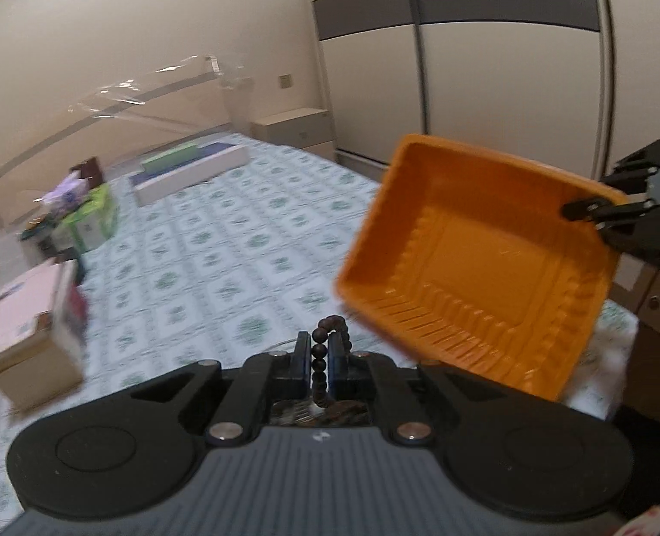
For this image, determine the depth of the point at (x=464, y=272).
Roughly 13.3 in from the viewpoint.
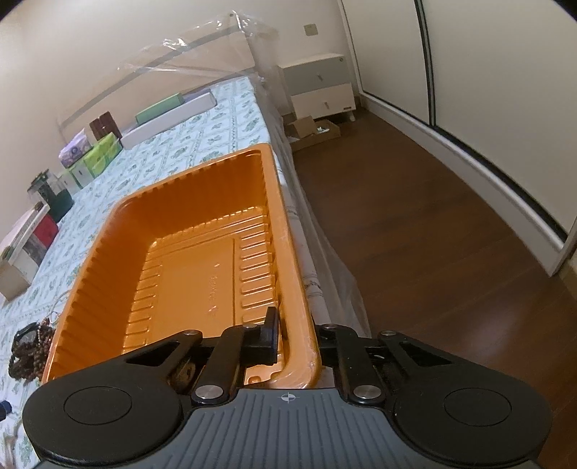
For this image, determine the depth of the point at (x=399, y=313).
Roughly 28.7 in from the viewpoint.
